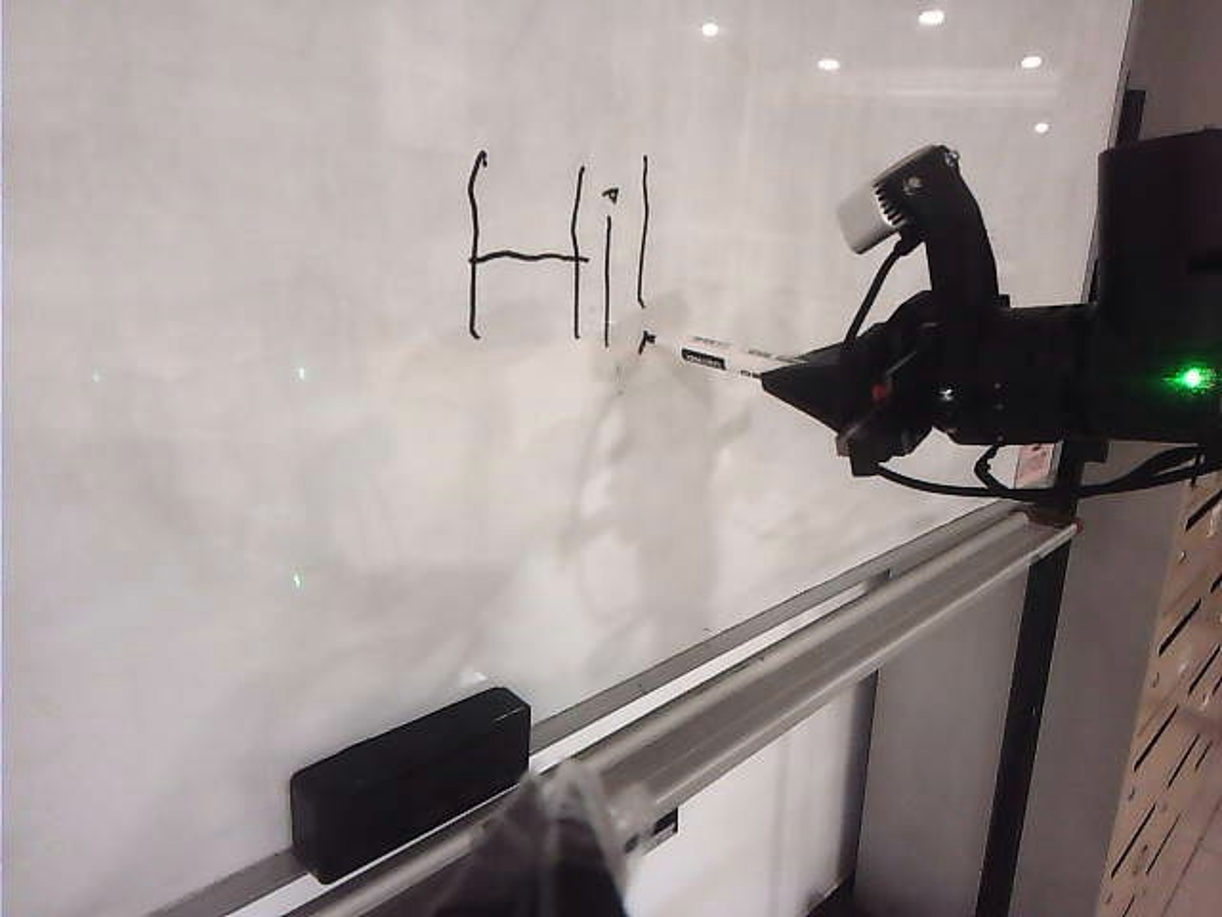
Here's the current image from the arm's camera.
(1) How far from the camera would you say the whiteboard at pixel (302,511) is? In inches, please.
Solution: around 14.8 inches
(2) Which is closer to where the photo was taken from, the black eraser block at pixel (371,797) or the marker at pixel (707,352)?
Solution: the black eraser block
